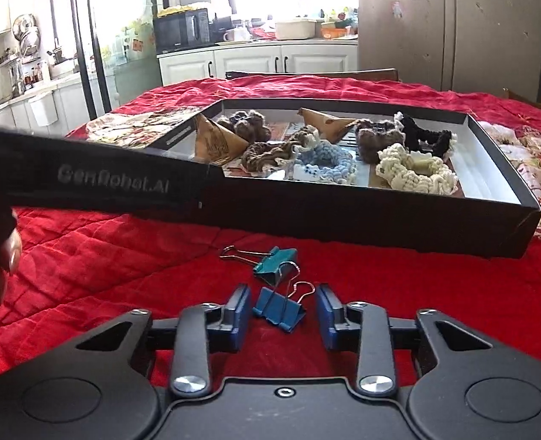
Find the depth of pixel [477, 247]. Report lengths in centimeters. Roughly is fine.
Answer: ~17 cm
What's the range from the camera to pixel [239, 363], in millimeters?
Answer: ~139 mm
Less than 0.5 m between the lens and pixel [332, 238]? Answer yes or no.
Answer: yes
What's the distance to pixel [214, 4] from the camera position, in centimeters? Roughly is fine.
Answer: ~195 cm
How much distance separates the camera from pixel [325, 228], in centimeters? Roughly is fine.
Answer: ~20 cm
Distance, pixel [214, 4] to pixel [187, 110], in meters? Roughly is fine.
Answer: ~2.03 m
